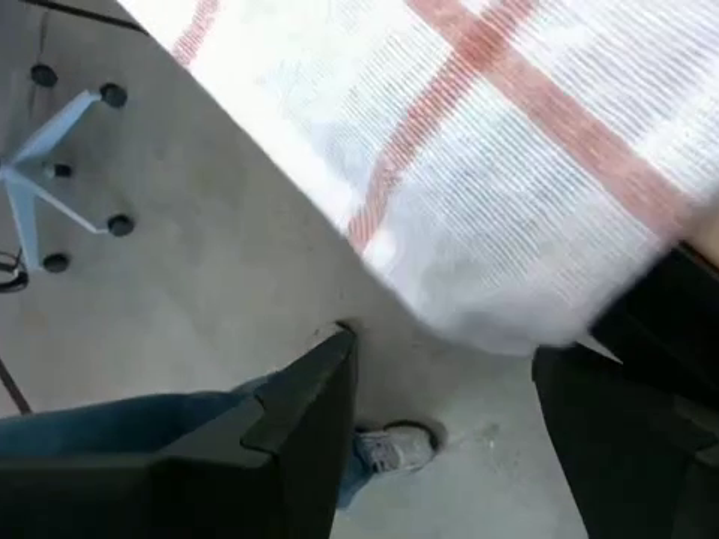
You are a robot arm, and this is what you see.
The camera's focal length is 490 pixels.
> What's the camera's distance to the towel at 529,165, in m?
Roughly 0.08 m.
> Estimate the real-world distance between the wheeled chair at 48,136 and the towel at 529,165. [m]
Roughly 1.96 m.
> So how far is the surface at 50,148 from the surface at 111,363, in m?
Roughly 0.75 m.
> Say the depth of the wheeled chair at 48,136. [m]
Roughly 1.68 m.
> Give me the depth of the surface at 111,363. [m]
Roughly 1.71 m.
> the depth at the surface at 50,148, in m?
Roughly 1.72 m.
